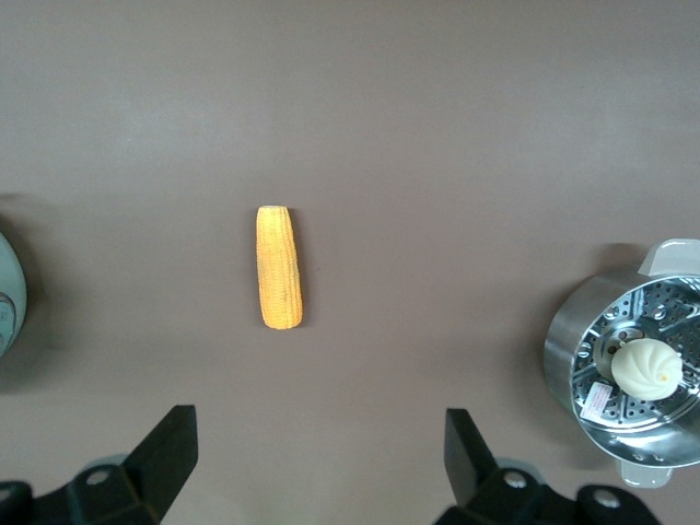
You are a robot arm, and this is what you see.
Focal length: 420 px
1. How far should the jaws open to grab the corn? A rough figure will do. Don't use digits.
forty-eight millimetres
2. Checking: how far is the corn from my camera right now? A rough figure will do. Don't use digits.
five hundred eight millimetres
3. I'm curious how long the corn is. A rough figure will do. Don't use digits.
one hundred fifty millimetres
